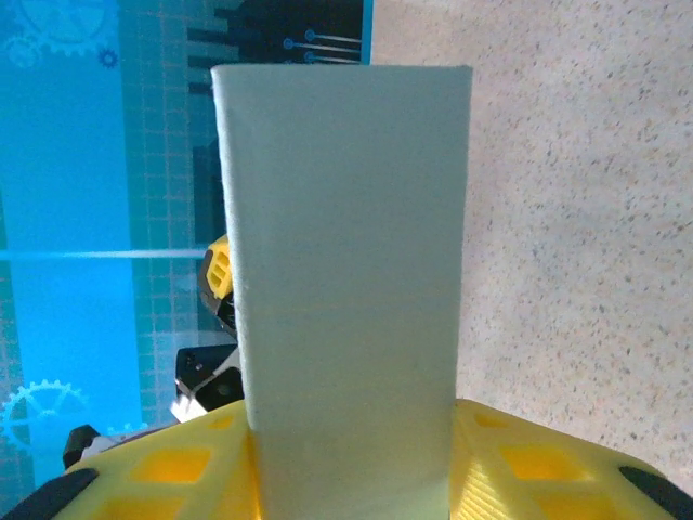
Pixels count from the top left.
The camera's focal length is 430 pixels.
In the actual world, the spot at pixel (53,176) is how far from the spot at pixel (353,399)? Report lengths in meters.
Estimated: 0.81 meters.
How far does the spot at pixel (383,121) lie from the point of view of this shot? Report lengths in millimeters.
That's 66 millimeters.
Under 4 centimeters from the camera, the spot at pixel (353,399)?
no
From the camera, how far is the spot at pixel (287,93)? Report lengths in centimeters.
Somewhere near 6 centimeters.
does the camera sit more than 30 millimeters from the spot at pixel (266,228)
yes
